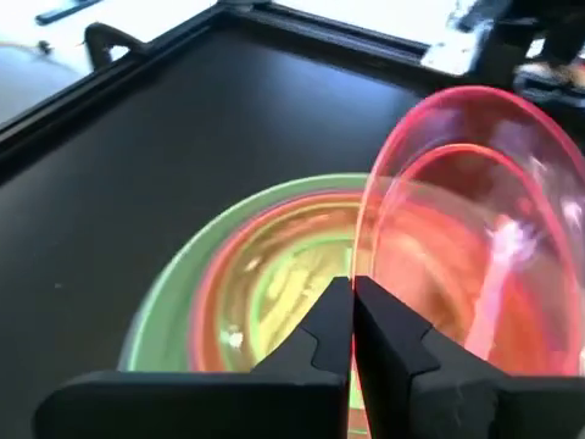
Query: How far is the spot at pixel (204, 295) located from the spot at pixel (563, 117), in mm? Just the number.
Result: 449
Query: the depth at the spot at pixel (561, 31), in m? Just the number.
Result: 0.39
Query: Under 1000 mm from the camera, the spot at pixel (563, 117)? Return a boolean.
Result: True
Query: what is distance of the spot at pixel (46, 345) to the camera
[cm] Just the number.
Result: 24
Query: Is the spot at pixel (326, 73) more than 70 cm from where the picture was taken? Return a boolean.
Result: False
